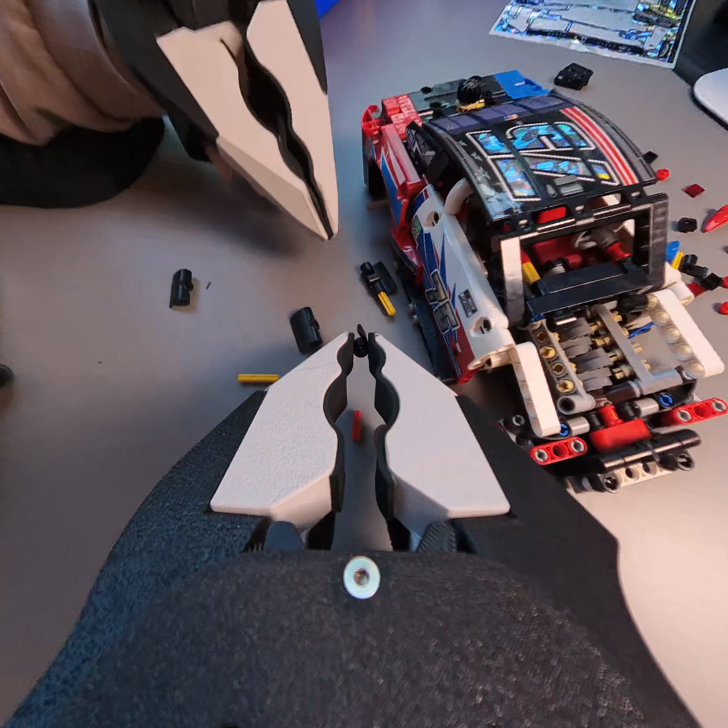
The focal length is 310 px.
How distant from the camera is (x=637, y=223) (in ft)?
0.42

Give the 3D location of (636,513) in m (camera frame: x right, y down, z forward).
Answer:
(0.126, 0.069, 0.141)

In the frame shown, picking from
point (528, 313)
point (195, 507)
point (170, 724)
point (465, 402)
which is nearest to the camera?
point (170, 724)

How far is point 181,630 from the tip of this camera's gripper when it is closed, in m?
0.12

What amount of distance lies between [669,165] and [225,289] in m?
0.32

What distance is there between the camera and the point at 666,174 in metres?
0.21

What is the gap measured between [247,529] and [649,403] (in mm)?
164

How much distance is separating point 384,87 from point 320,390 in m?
0.31

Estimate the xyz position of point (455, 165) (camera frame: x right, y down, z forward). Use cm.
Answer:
(4.4, -9.5, 14.7)

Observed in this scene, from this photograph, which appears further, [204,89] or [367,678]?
[204,89]

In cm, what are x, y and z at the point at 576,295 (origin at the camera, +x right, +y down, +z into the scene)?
(8.8, -2.8, 12.6)

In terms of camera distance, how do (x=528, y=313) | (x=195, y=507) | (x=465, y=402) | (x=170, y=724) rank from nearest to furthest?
(x=170, y=724) < (x=195, y=507) < (x=465, y=402) < (x=528, y=313)

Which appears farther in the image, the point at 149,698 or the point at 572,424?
the point at 572,424

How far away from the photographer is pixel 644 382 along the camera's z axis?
0.13 meters

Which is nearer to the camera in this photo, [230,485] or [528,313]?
[230,485]

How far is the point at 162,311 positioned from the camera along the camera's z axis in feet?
0.64

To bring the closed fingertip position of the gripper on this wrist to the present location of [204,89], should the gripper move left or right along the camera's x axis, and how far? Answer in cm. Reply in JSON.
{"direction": "left", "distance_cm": 7.0}

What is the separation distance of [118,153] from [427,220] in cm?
24.9

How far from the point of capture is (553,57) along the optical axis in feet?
0.90

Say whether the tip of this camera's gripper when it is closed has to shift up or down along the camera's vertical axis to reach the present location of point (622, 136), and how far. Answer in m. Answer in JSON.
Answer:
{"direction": "up", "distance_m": 0.083}

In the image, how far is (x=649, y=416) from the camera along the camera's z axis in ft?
0.45

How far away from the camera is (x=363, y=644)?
0.140 feet

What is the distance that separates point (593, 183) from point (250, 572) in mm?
172

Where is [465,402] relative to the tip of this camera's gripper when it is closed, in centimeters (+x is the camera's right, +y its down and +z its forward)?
(3.1, 2.6, -6.0)

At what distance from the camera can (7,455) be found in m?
0.17

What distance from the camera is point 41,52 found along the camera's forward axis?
0.586 ft

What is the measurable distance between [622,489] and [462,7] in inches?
18.05
